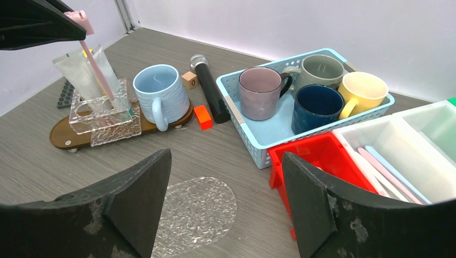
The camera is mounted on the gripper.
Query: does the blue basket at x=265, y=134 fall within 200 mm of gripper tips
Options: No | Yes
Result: No
